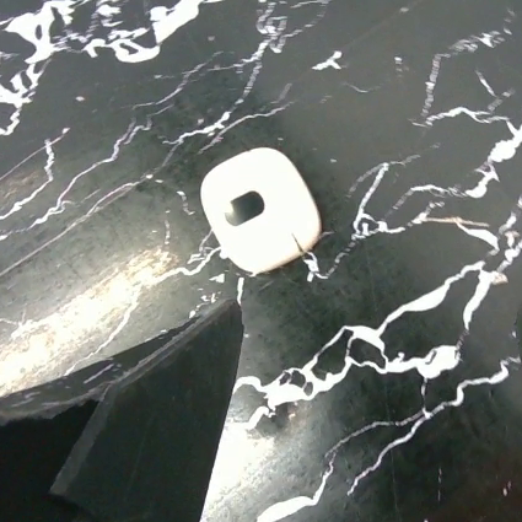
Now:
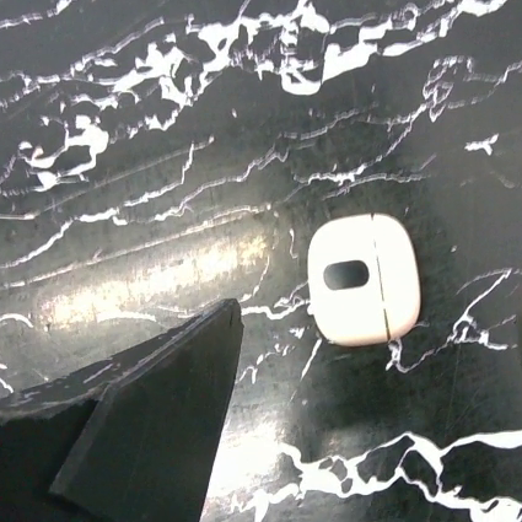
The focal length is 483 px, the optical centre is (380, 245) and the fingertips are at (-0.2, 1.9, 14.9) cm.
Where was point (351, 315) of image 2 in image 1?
[262, 243]
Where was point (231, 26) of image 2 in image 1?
[41, 11]
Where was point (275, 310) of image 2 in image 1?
[190, 266]
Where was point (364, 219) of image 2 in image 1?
[243, 155]
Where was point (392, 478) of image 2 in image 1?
[345, 368]
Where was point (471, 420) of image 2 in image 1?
[394, 297]
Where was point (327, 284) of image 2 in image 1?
[229, 222]
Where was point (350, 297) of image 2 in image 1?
[255, 227]
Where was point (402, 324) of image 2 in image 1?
[309, 238]
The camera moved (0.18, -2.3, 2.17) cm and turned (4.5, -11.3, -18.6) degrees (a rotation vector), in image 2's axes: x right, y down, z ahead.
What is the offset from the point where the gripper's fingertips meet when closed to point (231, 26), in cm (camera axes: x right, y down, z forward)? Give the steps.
In image 1: (41, 11)
Lens distortion: too large to triangulate
Depth by eye ≈ 25.7 cm
Right of the camera ≈ -8.0 cm
Down from the camera ≈ -11.8 cm
From the fingertips = (right, down, depth) − fingertips = (-8.0, -11.8, 25.7) − (-0.2, 1.9, 14.9) = (-7.8, -13.7, 10.8) cm
Is that point where the fingertips would close? no
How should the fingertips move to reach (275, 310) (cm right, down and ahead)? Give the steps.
In image 1: (190, 266)
Lens distortion: small
Corrected for the turn = (190, 266) rotated by (-4.5, 11.3, 18.6) degrees = (289, 258)
Disparity in y = 258 − 310 = -52 px
Pixels from centre = 258 − 245 = 13 px
Depth = (focal length × move down − pixels from centre × move ahead) ÷ disparity = (483 × (-2.3) − 13 × 2.17) ÷ (-52) = (-1110.9 − 28.21) ÷ (-52) = -1139.11 ÷ (-52) = 21.9 cm
Right of the camera = (x − centre x) × depth ÷ focal length = (275 − 380) × 21.9 ÷ 483 = -4.8 cm
Down from the camera = (y − centre y) × depth ÷ focal length = (310 − 245) × 21.9 ÷ 483 = 2.9 cm
From the fingertips = (right, down, depth) − fingertips = (-4.8, 2.9, 21.9) − (-0.2, 1.9, 14.9) = (-4.6, 1.0, 7.0) cm
Is that point where the fingertips would close? no
